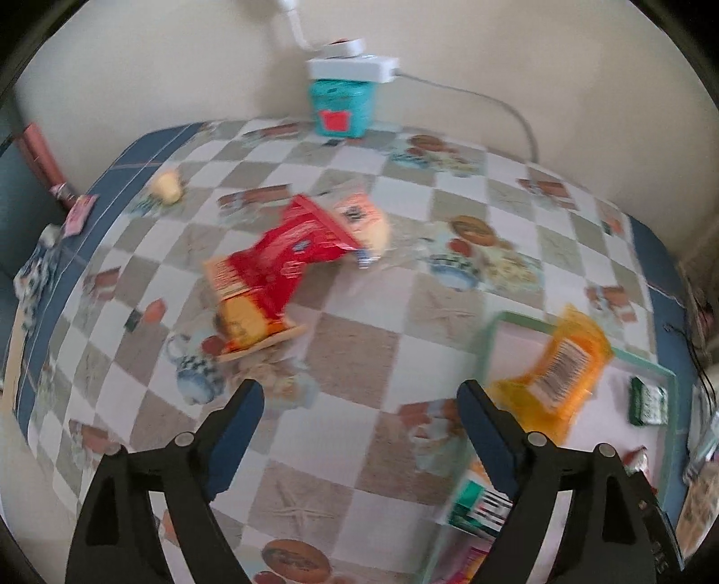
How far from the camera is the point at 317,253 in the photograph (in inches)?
7.26

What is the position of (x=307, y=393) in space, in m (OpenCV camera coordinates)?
(-0.037, 0.063, 0.194)

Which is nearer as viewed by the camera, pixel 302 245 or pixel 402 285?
pixel 302 245

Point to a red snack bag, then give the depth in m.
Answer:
(283,265), 0.178 m

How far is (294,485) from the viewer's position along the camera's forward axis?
163 mm

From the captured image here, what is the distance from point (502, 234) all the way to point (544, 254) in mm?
56

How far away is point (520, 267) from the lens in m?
0.243

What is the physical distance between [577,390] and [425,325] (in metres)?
0.129

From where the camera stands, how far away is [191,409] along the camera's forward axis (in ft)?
0.607

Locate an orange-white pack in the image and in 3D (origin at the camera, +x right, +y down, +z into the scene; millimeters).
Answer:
(364, 220), at (5, -69, 211)

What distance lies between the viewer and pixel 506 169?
0.316 m

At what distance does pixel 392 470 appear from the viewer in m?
0.169

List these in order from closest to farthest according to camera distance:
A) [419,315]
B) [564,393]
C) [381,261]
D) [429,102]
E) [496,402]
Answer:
1. [564,393]
2. [496,402]
3. [419,315]
4. [381,261]
5. [429,102]

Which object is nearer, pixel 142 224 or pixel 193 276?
pixel 193 276

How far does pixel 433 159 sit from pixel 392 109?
12.1 cm

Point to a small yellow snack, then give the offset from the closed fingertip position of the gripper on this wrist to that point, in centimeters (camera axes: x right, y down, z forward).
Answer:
[166,187], offset (-25.2, -19.5, 14.2)

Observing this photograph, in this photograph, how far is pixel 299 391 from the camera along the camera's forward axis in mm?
195

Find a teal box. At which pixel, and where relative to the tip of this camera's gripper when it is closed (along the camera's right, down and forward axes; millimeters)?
(344, 106), offset (-18, -301, 161)

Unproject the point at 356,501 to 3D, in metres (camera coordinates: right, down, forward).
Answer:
(-0.001, 0.135, 0.159)

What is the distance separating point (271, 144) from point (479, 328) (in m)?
0.372

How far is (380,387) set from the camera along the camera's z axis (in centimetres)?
19.6
